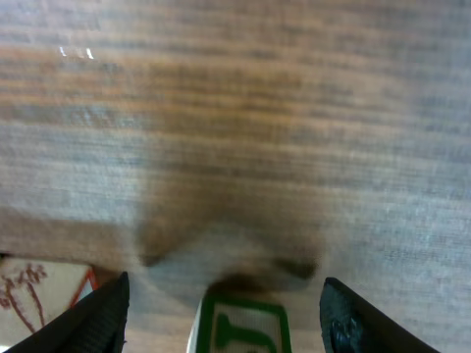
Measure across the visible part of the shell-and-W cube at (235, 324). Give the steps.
True size: about 3.0 cm
Edge pixels: (194, 324), (287, 324)
Size in pixels = 287 - 194 = 93 px
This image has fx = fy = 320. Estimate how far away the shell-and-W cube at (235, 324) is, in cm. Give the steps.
Distance from the camera = focal length * true size / size in pixels = 320 * 3.0 / 93 = 10.3 cm
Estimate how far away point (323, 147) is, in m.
0.076
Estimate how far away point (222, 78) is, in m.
0.069
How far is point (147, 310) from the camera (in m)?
0.116
